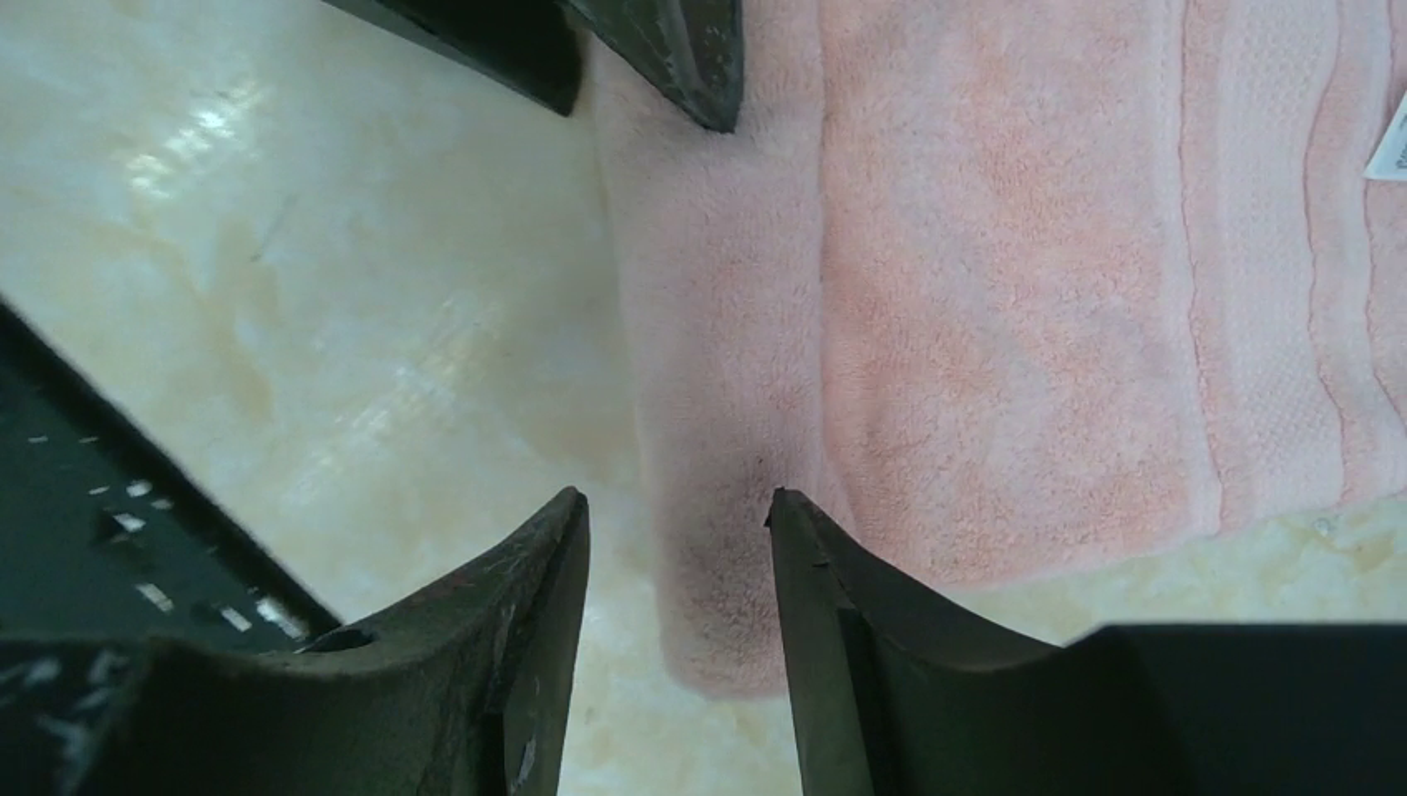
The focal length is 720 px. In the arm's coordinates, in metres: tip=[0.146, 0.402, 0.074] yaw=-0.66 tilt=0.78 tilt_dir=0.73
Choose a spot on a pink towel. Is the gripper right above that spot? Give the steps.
Pink towel: at (1012, 289)
Spot straight below the gripper: (666, 474)
Gap right in the picture ≈ 0.096 m
Gap up in the picture ≈ 0.047 m
Picture right, in the arm's axes = (cos(yaw), sin(yaw)) = (cos(-0.66), sin(-0.66)) = (0.790, -0.613)
Picture up, in the arm's axes = (-sin(yaw), cos(yaw)) = (0.613, 0.790)
Move = gap right × picture right + gap up × picture up = 0.096 × (0.790, -0.613) + 0.047 × (0.613, 0.790) = (0.105, -0.022) m
New position = tip + move = (0.146, 0.402) + (0.105, -0.022) = (0.251, 0.380) m
Length of the move = √(0.105² + (-0.022)²) = 0.107 m
Lined up (within 0.02 m)? 0.107 ≥ 0.02, so no
